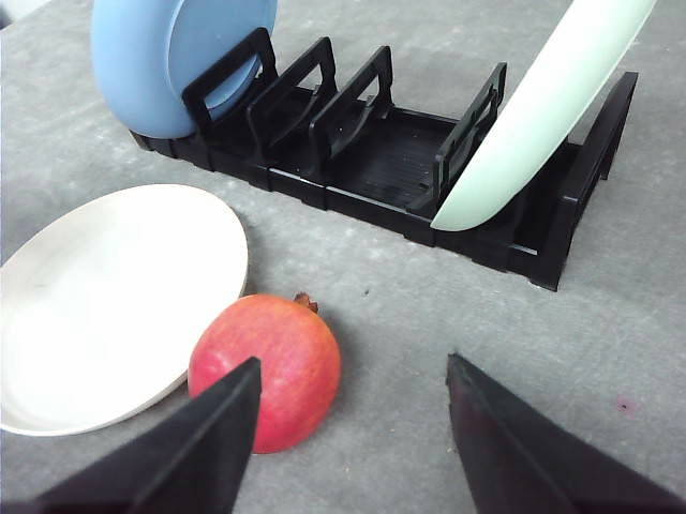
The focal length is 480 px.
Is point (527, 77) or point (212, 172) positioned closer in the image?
point (527, 77)

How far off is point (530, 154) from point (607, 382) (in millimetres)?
136

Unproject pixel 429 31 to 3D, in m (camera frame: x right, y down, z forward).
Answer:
(0.082, -0.238, 0.517)

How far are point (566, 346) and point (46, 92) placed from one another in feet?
2.056

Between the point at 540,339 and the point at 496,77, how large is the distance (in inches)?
6.86

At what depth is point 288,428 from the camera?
23.1 cm

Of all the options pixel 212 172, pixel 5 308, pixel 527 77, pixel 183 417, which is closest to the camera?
pixel 183 417

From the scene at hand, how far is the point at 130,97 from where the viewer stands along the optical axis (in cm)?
35.0

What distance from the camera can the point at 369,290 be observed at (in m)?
0.323

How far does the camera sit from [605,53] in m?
0.188

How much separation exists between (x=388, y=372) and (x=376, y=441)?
0.132 ft

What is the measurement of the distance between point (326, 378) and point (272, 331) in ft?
0.121

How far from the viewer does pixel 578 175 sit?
9.92 inches

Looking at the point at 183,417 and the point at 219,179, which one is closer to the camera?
the point at 183,417

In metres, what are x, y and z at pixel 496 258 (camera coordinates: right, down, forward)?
(0.092, 0.002, 0.309)

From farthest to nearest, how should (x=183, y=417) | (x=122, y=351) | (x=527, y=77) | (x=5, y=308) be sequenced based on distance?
(x=5, y=308) → (x=122, y=351) → (x=527, y=77) → (x=183, y=417)

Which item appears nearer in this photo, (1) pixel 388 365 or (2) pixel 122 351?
(1) pixel 388 365

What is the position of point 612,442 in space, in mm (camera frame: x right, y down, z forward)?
(129, 93, 241)

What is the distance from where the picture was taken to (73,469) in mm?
284

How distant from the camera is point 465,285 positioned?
313 millimetres

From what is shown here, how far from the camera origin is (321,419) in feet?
0.822

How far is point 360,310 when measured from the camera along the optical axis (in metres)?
0.315

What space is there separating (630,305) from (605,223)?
6.4 cm
